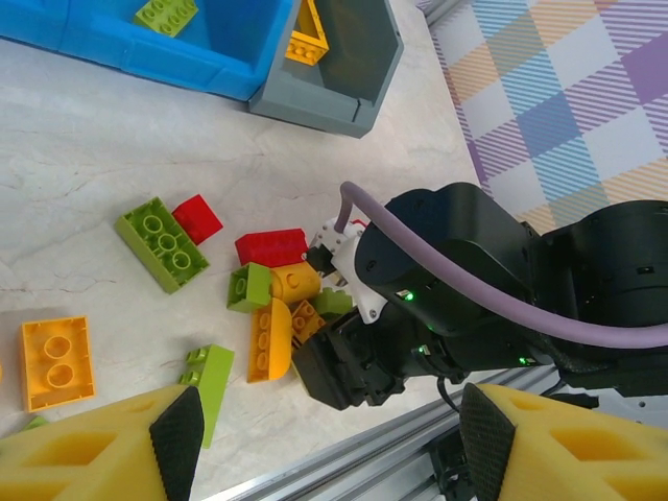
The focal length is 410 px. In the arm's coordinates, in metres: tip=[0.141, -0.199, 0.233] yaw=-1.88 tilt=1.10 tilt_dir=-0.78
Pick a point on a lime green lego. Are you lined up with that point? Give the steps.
Lime green lego: pixel (149, 229)
Going straight down, the gripper lands at: (80, 437)
Error right in the picture ≈ 0.010 m
Error up in the picture ≈ 0.140 m
Picture right, in the arm's axes = (cos(yaw), sin(yaw)) = (cos(-1.88), sin(-1.88)) = (-0.304, -0.953)
Picture up, in the arm's axes = (-sin(yaw), cos(yaw)) = (0.953, -0.304)
Move = error right × picture right + error up × picture up = 0.010 × (-0.304, -0.953) + 0.140 × (0.953, -0.304) = (0.130, -0.052) m
Target = tip + move = (0.141, -0.199) + (0.130, -0.052) = (0.271, -0.251) m
Length of the move = √(0.130² + (-0.052)²) = 0.140 m
Lined up (within 0.02 m)? 0.140 ≥ 0.02, so no
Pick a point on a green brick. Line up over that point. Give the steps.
Green brick: pixel (248, 291)
Going straight down, the gripper lands at: (80, 437)
Error right in the picture ≈ 0.084 m
Error up in the picture ≈ 0.104 m
Picture right, in the arm's axes = (cos(yaw), sin(yaw)) = (cos(-1.88), sin(-1.88)) = (-0.304, -0.953)
Picture up, in the arm's axes = (-sin(yaw), cos(yaw)) = (0.953, -0.304)
Move = error right × picture right + error up × picture up = 0.084 × (-0.304, -0.953) + 0.104 × (0.953, -0.304) = (0.074, -0.112) m
Target = tip + move = (0.141, -0.199) + (0.074, -0.112) = (0.215, -0.311) m
Length of the move = √(0.074² + (-0.112)²) = 0.134 m
Lined up to begin with (within 0.02 m)? 0.134 ≥ 0.02, so no
